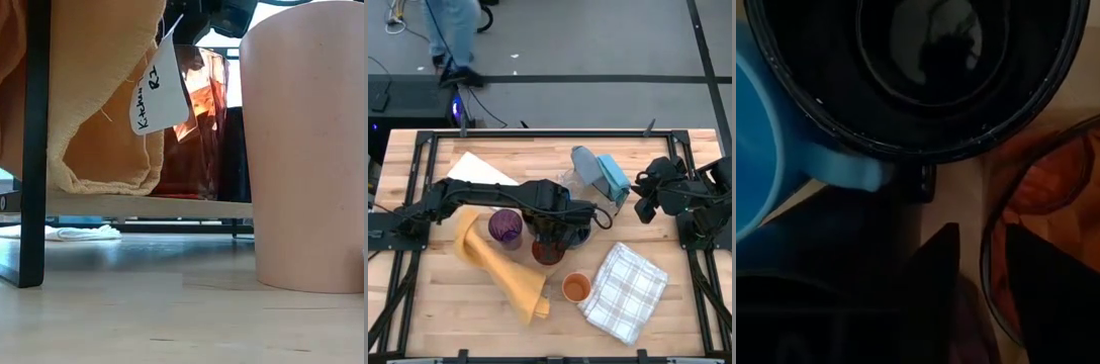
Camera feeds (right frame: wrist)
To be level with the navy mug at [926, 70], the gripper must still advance 9.8 centimeters.
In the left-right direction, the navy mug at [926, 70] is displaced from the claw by 2.9 centimeters left.
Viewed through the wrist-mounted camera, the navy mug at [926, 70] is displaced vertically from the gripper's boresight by 5.3 centimeters up.
